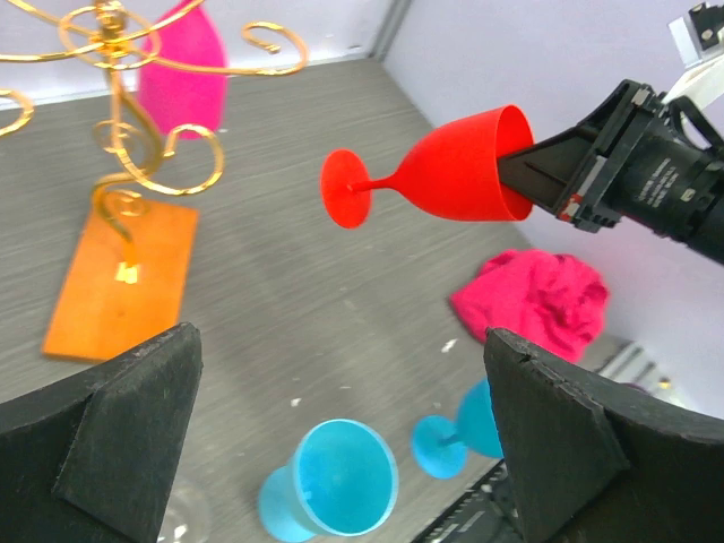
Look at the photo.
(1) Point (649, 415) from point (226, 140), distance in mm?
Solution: 726
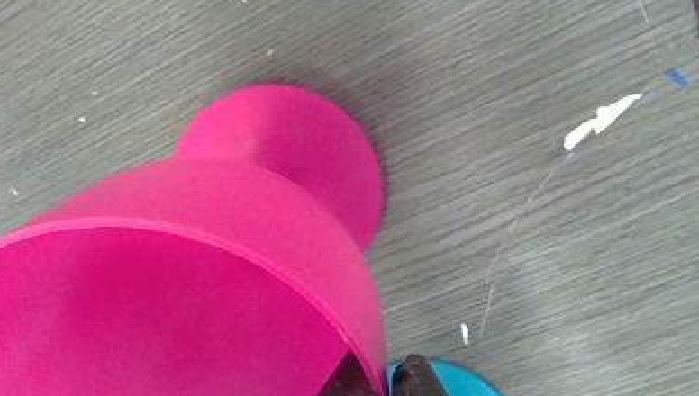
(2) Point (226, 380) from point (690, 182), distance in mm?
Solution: 170
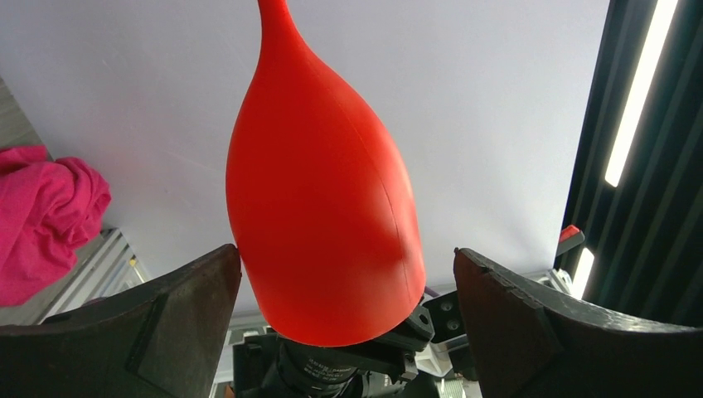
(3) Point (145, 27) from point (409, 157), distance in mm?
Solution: 467
